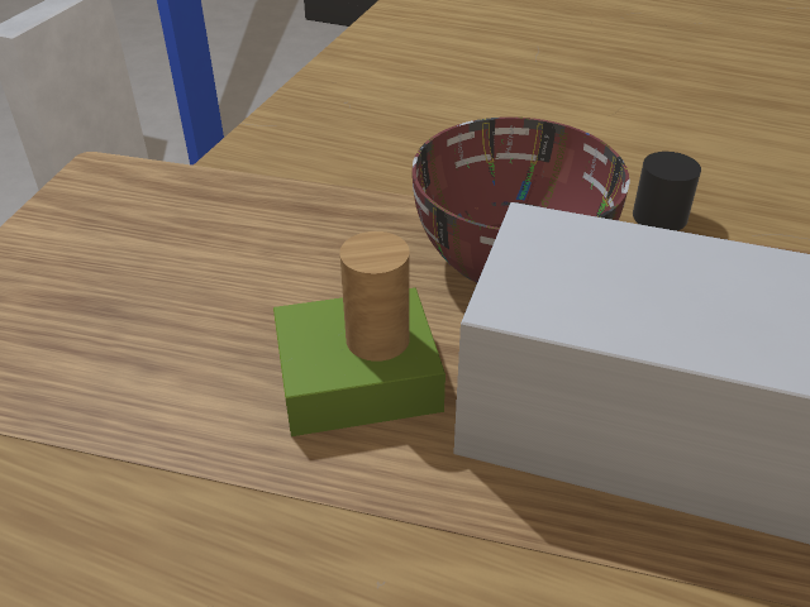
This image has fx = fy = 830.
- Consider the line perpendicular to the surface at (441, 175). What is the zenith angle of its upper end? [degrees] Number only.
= 74
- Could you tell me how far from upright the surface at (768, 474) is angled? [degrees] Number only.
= 0
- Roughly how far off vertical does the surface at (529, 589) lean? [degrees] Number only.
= 90
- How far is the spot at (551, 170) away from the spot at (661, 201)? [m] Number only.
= 0.066
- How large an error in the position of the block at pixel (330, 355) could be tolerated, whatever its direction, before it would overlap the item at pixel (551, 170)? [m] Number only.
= 0.026
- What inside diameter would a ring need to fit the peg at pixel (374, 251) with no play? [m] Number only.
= 0.030
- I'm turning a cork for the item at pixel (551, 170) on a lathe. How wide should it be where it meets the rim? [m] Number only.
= 0.109
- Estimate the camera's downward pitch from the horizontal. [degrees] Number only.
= 41
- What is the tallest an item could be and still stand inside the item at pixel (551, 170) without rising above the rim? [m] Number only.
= 0.057
